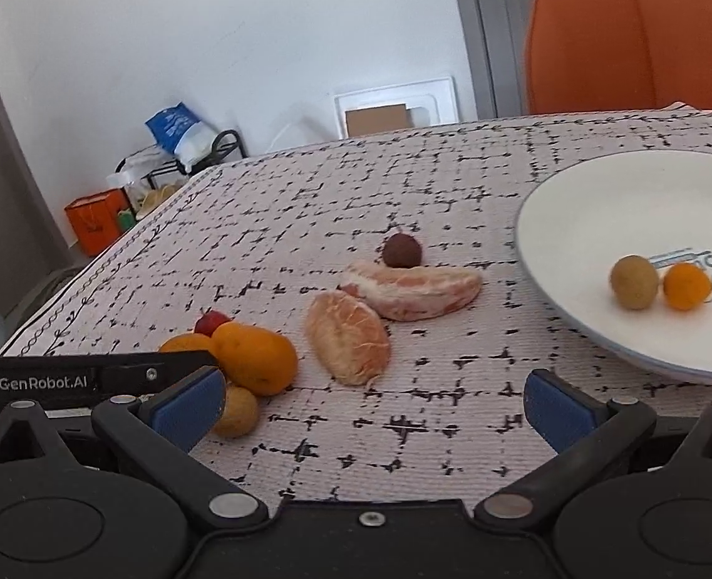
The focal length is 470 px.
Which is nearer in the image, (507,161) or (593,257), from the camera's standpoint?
(593,257)

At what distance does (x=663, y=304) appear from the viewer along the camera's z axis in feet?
0.670

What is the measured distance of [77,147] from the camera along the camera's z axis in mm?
2183

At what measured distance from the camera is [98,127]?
206.9 centimetres

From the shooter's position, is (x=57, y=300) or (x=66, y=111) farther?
(x=66, y=111)

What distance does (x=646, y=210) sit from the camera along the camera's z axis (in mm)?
257

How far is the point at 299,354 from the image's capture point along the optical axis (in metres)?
0.261

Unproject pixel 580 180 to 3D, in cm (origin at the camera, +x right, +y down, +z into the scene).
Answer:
(14.4, -6.8, 27.0)

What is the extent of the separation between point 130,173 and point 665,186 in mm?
2195

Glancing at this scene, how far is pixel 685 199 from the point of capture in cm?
24.8

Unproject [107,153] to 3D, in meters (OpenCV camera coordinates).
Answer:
(-1.328, -0.697, 2.159)

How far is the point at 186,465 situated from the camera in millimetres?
68

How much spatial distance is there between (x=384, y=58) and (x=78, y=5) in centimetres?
155.3

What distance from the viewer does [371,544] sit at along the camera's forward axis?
0.172ft

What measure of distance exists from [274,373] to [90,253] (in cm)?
272.6

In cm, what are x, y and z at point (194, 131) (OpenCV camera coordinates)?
(-70.5, -67.3, 185.8)

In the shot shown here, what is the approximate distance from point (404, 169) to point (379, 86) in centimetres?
140.7

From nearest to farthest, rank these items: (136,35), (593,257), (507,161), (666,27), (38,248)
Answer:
(593,257)
(507,161)
(666,27)
(136,35)
(38,248)

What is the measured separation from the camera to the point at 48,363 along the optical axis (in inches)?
5.33

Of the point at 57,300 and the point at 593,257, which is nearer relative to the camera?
the point at 593,257

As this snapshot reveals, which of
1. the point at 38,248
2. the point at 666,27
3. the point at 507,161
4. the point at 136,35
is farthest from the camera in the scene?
the point at 38,248

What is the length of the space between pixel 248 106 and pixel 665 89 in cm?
164.2

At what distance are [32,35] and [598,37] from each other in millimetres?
2647
